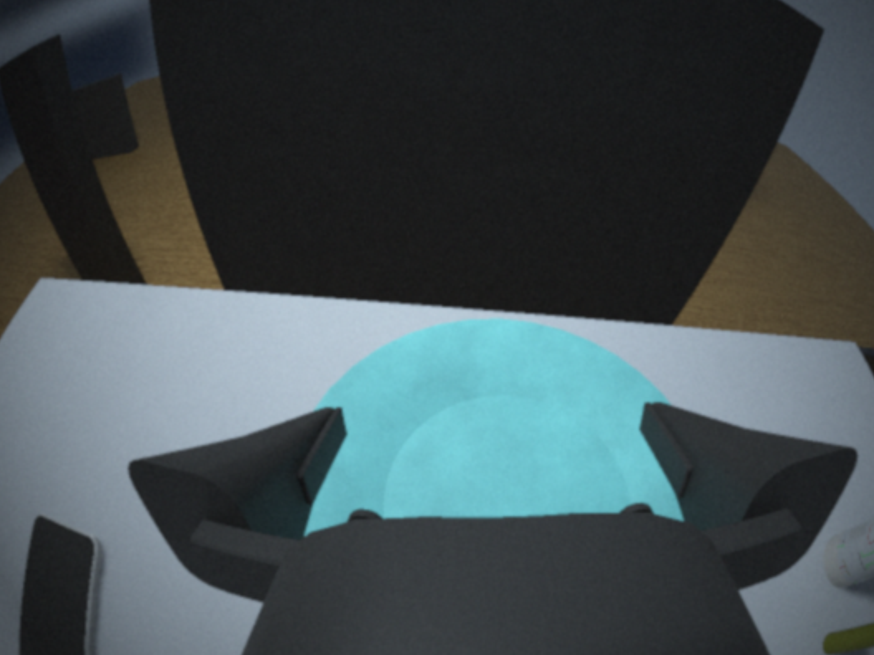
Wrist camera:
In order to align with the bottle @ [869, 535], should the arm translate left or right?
Right.
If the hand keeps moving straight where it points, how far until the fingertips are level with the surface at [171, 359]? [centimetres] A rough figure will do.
13 centimetres.
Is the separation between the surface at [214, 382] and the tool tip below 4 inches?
No.
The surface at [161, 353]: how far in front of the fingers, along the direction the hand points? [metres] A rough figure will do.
0.13 metres.
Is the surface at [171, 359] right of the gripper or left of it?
Left.
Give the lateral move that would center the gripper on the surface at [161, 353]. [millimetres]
Left by 256 millimetres.
